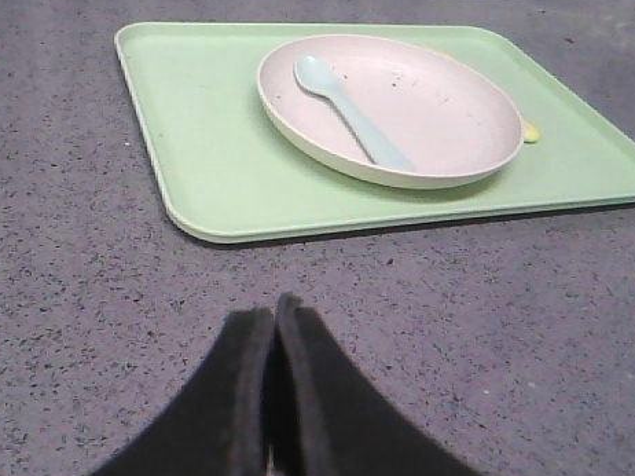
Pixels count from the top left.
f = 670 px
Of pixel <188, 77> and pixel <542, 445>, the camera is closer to pixel <542, 445>.
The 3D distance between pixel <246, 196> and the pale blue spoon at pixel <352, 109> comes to 5.0 inches.
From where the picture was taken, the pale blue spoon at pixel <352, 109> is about 19.7 inches away.
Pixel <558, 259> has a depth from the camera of 17.2 inches.
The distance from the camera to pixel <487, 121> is 20.6 inches.
